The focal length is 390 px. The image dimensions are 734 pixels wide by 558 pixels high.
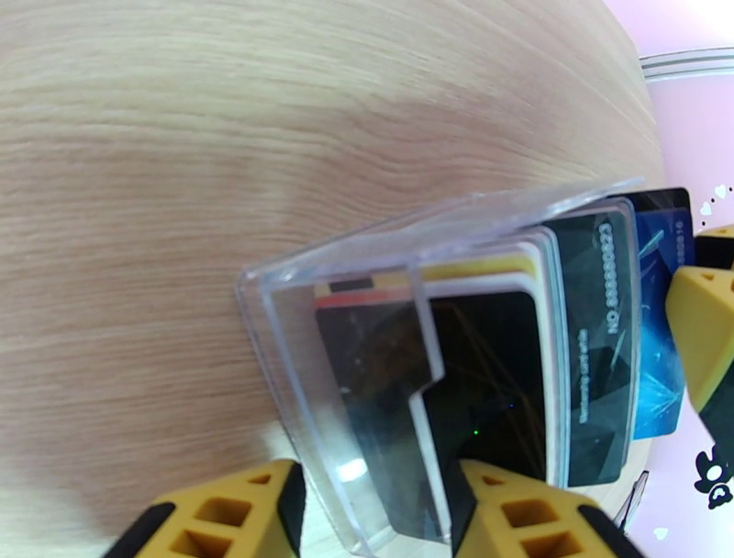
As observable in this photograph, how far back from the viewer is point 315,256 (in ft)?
0.318

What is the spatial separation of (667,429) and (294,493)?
0.427ft

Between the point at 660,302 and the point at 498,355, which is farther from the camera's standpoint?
the point at 660,302

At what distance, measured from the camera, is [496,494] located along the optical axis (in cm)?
6.9

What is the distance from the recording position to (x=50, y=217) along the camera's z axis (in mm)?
62

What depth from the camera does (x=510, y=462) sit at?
0.074 m

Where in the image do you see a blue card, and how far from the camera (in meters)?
[656,349], 0.097 meters

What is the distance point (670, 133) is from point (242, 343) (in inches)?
27.29

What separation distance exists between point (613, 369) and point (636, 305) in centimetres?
1.8

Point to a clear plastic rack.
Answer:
(367,275)

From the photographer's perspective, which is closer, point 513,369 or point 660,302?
point 513,369

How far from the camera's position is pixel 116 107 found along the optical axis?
69 mm

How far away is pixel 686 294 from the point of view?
0.081 metres

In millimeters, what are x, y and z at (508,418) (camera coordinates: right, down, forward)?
(28, 27, 72)

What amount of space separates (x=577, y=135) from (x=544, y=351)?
0.200 meters

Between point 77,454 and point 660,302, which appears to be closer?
point 77,454

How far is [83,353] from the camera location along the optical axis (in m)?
0.068

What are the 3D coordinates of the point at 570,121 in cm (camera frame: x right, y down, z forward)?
(12.3, -10.1, 19.7)

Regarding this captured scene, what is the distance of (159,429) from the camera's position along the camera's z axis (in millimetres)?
79
